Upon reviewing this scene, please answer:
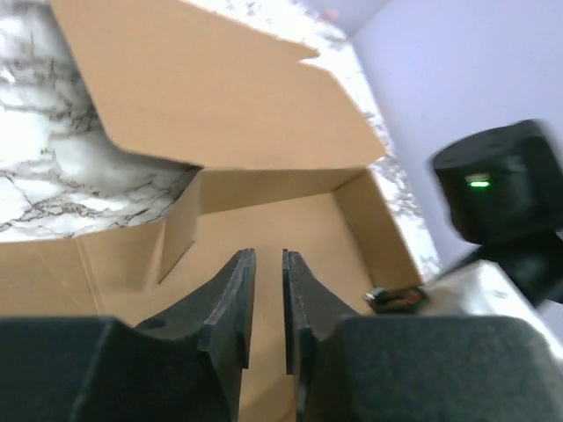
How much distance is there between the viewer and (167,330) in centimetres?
6.7

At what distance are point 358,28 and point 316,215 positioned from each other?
1.878 feet

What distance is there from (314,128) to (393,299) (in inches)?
8.24

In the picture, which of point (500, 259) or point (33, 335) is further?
point (500, 259)

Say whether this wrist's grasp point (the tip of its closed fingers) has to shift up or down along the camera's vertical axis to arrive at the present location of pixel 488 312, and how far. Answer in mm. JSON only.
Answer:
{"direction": "down", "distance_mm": 21}

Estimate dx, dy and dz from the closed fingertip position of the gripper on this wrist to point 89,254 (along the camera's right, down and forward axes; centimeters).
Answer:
(-11.6, 0.6, 6.5)

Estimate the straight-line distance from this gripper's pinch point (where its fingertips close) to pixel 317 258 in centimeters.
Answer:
24.0

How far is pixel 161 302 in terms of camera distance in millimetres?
237

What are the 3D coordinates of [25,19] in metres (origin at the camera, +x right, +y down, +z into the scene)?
(-0.183, -0.138, 0.242)

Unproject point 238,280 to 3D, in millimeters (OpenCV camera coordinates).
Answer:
(-14, 21, 109)

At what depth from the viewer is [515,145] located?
0.199 m

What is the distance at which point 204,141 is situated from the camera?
0.246 m

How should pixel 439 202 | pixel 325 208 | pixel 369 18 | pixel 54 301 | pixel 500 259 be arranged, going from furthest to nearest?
pixel 369 18, pixel 439 202, pixel 325 208, pixel 500 259, pixel 54 301

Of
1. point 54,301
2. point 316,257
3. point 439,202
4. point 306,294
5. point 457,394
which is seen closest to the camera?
point 457,394

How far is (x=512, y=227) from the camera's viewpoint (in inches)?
8.29

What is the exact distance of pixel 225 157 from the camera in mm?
252

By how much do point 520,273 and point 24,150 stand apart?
321 millimetres

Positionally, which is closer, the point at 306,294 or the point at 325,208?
the point at 306,294

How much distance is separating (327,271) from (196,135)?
218 mm

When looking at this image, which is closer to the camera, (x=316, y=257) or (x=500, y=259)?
(x=500, y=259)

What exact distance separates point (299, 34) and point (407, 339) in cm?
63.6

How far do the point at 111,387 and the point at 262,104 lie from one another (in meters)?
0.318

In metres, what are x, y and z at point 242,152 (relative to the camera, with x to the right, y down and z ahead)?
(-0.033, -0.049, 0.271)

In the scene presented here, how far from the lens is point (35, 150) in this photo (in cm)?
21.4

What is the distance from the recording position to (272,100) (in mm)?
347

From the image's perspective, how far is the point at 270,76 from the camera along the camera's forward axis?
37.6cm

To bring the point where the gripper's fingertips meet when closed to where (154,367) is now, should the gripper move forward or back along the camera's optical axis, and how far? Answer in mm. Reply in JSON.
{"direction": "back", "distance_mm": 100}
